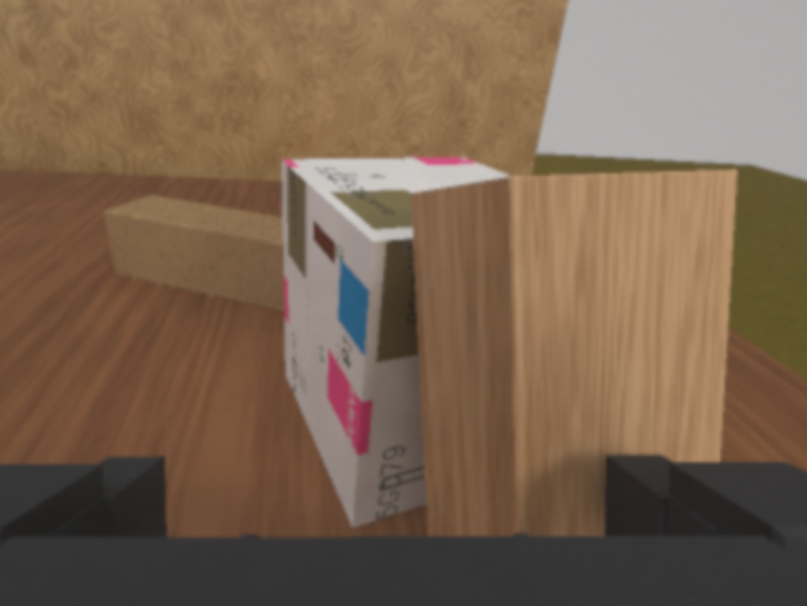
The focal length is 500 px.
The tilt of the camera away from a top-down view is 63°.
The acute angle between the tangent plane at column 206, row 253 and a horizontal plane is 90°.
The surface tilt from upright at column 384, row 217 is 90°.
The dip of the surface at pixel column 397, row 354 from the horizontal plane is 90°.
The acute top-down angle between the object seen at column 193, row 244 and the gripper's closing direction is 17°.
